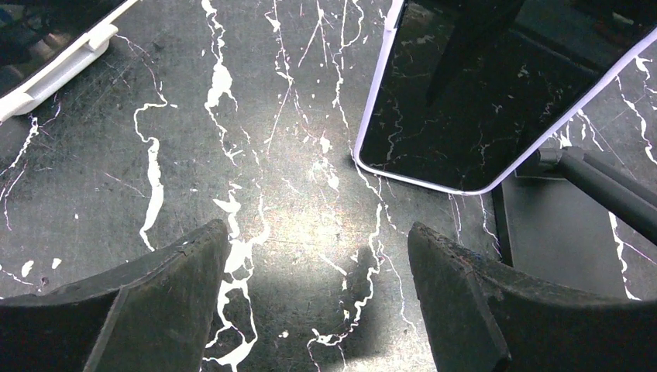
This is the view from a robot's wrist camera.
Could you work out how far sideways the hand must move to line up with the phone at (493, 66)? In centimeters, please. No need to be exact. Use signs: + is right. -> 7
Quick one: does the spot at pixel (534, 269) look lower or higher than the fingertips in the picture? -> lower
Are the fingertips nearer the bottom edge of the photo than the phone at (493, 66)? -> yes
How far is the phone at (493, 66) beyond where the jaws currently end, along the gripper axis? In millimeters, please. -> 32
